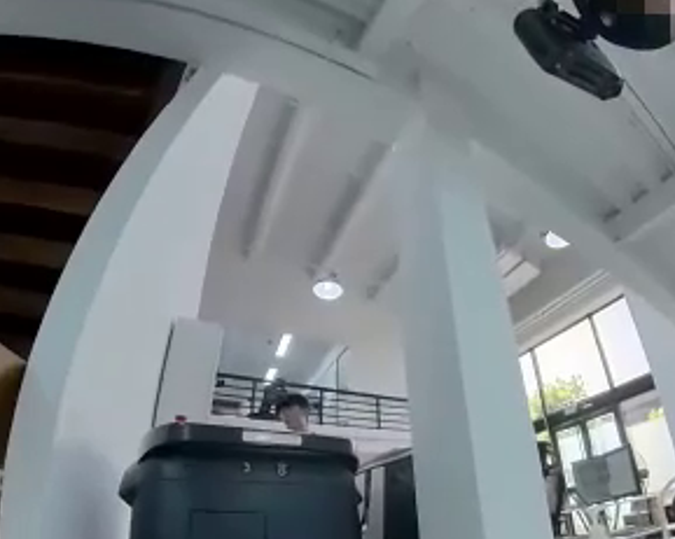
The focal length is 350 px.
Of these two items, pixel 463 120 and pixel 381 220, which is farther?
pixel 381 220

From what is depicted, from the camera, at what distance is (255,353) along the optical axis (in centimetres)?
667.3

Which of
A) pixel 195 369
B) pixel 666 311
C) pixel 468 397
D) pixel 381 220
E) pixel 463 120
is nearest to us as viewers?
pixel 468 397

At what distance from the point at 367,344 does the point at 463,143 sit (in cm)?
631.5

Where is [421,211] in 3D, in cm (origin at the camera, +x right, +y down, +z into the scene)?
(25.9, -19.4, 115.4)

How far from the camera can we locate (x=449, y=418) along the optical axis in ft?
2.248

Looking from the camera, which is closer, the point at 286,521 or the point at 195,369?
the point at 286,521

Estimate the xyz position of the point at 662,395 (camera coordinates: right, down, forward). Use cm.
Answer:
(508.7, 170.2, 377.2)

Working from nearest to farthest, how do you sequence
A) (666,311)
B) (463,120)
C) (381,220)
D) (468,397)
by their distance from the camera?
(468,397), (463,120), (666,311), (381,220)

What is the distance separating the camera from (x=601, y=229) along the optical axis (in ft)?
6.432

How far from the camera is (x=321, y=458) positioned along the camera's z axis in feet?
2.563

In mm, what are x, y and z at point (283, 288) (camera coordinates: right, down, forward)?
(-1021, 340, 7117)

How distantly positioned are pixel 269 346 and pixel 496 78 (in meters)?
6.006

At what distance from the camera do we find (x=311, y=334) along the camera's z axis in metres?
6.970

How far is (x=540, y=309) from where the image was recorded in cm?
601.5

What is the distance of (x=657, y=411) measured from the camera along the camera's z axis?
152.41 inches

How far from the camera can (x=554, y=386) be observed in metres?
6.091

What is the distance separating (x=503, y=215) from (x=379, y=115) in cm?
424.3

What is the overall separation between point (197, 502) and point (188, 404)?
1.222m

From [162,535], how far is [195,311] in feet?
9.243

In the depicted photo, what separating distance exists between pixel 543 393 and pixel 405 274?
7.095 m

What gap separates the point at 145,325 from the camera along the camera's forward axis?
1.346 meters

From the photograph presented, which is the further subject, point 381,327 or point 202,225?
point 381,327
